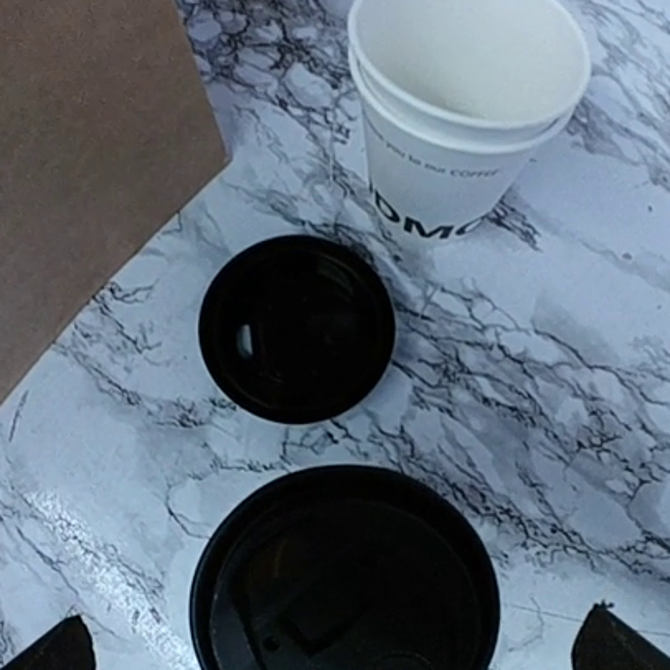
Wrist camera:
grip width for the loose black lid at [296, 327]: 9.1cm
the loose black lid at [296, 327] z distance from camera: 27.3cm
